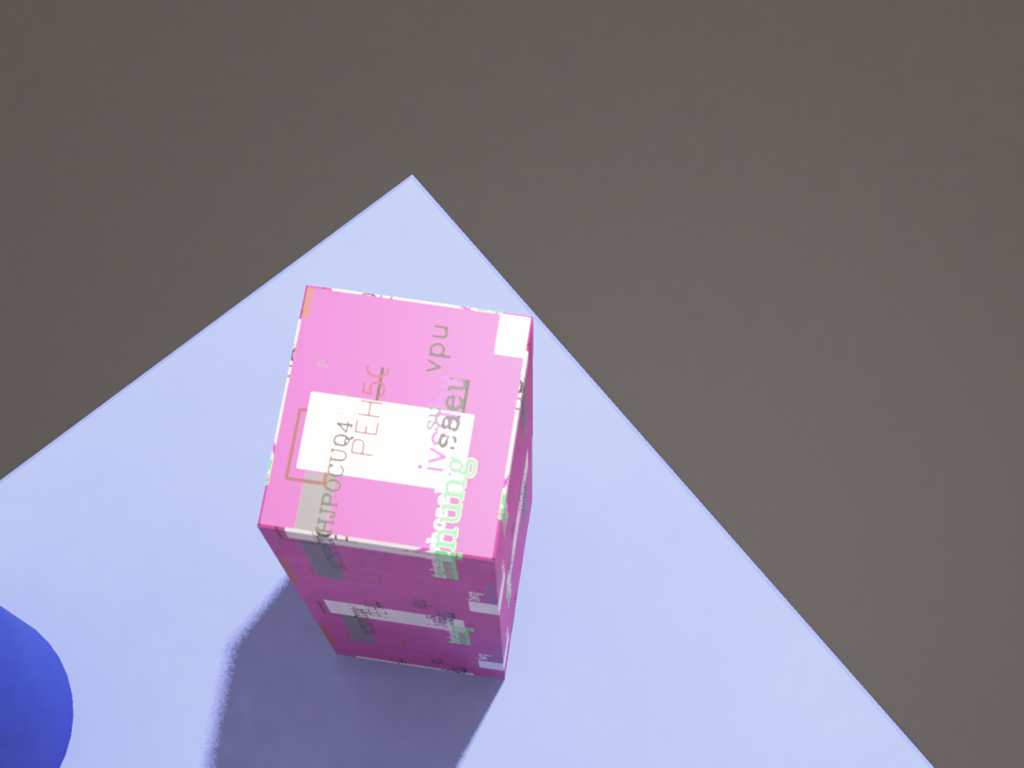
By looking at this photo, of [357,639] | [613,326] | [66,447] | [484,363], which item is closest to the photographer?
[484,363]

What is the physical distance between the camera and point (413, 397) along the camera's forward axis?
1.683 ft

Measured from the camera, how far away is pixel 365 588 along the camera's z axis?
56.6 centimetres

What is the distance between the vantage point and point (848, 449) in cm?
147.7

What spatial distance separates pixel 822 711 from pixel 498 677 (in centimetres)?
12.8

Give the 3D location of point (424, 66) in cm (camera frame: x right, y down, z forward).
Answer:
(-7.8, -28.4, 159.1)

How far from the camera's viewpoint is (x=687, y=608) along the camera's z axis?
0.714m

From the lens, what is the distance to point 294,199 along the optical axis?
5.091 feet

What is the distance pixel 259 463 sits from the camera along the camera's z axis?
28.91 inches

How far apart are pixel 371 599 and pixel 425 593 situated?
0.031 metres

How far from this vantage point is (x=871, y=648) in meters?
1.425

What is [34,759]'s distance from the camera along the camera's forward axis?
2.173 feet

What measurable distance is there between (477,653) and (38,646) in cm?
16.9

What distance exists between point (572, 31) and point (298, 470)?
1152 millimetres

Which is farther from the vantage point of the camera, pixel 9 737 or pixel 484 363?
pixel 9 737

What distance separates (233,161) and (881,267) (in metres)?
0.571

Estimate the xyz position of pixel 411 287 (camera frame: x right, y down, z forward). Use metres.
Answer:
(-0.043, -0.041, 0.758)

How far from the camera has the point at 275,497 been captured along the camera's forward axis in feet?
1.654

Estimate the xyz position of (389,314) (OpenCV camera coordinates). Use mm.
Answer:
(-36, -20, 521)

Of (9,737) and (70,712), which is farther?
(70,712)

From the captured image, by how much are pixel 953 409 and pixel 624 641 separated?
0.845 meters

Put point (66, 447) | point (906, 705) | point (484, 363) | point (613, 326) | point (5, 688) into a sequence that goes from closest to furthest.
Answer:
point (484, 363)
point (5, 688)
point (66, 447)
point (906, 705)
point (613, 326)

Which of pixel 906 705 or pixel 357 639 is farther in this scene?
pixel 906 705
